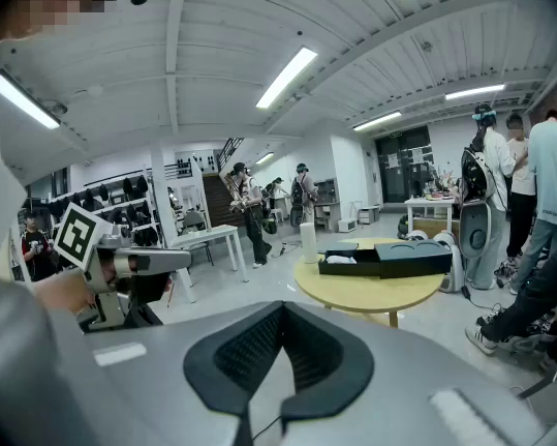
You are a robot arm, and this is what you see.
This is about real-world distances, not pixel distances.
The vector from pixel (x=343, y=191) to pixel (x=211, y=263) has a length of 3.5 metres.
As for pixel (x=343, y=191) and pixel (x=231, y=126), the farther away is pixel (x=343, y=191).
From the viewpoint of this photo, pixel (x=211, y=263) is 3.0 metres away.
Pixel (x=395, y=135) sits 3.9 metres from the camera.
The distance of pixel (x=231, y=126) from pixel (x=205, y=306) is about 3.6 metres.
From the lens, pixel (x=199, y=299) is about 1.8 metres away.
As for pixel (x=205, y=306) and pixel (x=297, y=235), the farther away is pixel (x=297, y=235).
